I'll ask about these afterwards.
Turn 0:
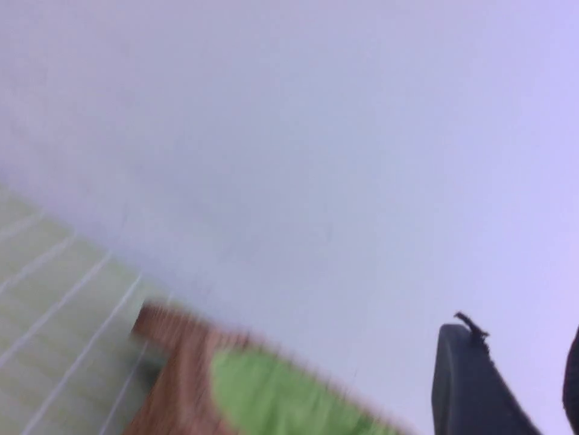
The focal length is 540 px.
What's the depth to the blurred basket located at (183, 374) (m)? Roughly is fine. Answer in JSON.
{"value_m": 0.31}
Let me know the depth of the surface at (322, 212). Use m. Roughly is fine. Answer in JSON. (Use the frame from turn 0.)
{"value_m": 0.65}
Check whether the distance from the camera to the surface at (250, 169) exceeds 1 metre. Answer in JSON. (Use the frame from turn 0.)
{"value": false}
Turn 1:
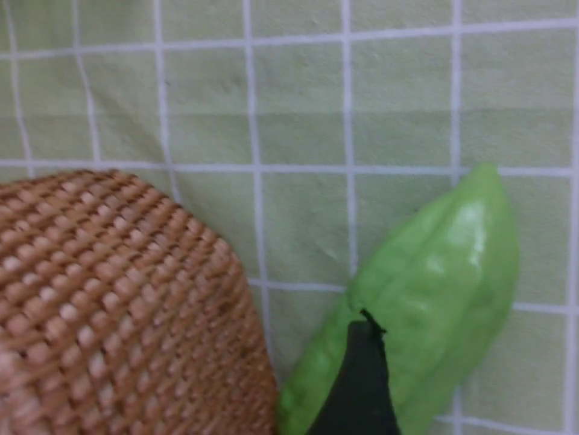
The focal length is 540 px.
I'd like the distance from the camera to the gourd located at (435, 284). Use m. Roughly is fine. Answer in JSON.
{"value_m": 0.17}
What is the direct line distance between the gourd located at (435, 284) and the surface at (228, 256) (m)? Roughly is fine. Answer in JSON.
{"value_m": 0.09}
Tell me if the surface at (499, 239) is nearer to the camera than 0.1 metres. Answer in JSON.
{"value": false}
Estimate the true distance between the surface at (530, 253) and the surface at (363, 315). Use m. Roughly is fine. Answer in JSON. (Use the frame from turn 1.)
{"value_m": 0.06}
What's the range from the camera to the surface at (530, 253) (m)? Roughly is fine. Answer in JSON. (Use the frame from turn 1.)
{"value_m": 0.19}
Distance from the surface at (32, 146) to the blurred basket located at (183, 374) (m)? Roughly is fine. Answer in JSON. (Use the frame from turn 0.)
{"value_m": 0.46}
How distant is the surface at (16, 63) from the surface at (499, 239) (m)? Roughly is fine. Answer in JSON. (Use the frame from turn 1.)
{"value_m": 0.22}
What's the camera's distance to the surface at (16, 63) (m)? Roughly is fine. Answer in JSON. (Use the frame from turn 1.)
{"value_m": 0.26}
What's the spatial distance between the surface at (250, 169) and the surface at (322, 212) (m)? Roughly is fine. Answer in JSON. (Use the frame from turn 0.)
{"value_m": 0.10}
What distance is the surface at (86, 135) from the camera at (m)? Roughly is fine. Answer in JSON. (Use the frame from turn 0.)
{"value_m": 0.65}
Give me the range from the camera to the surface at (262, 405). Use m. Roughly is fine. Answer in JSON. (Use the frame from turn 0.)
{"value_m": 0.35}
